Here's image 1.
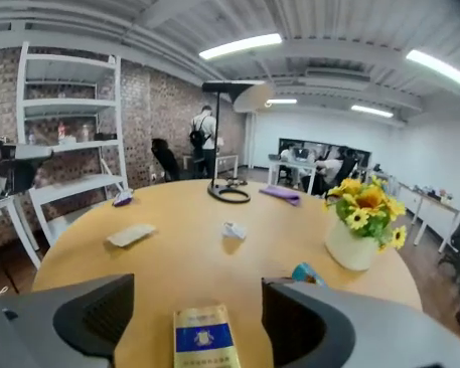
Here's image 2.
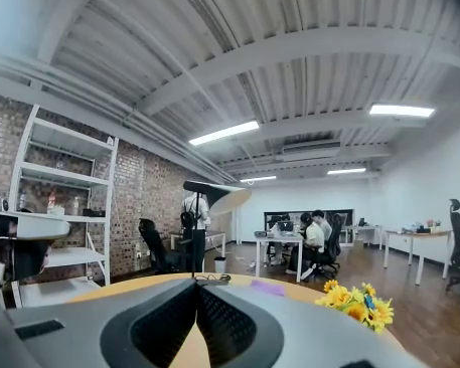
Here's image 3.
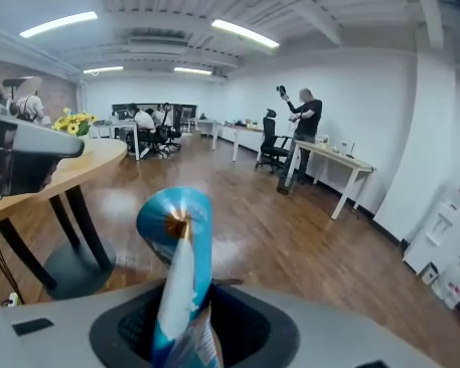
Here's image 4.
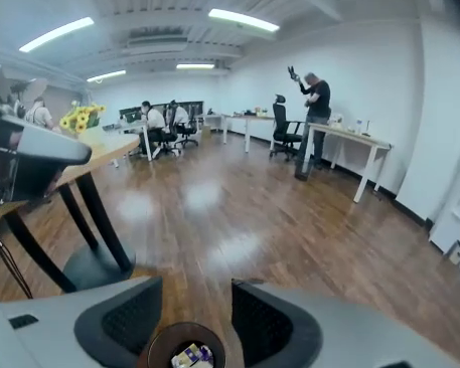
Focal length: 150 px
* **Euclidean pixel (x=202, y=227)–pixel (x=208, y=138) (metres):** 4.31
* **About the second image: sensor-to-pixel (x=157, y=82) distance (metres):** 1.87
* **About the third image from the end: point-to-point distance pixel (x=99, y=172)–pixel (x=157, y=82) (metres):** 1.57
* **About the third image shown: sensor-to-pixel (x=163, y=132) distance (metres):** 2.71
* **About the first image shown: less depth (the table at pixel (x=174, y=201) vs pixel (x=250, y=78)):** table at pixel (x=174, y=201)
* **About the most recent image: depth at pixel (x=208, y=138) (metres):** 4.99
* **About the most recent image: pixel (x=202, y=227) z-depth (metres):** 1.13
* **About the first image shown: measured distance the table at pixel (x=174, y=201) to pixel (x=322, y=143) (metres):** 6.08
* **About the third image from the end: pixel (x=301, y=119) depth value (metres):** 2.78
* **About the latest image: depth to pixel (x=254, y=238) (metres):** 1.06
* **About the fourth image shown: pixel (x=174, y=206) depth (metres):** 1.38
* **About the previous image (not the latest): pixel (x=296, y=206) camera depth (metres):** 1.86
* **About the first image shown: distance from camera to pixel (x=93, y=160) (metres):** 1.53
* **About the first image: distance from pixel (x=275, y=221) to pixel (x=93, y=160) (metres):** 2.26
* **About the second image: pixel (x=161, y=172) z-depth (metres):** 2.96
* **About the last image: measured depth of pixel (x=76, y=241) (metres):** 0.81
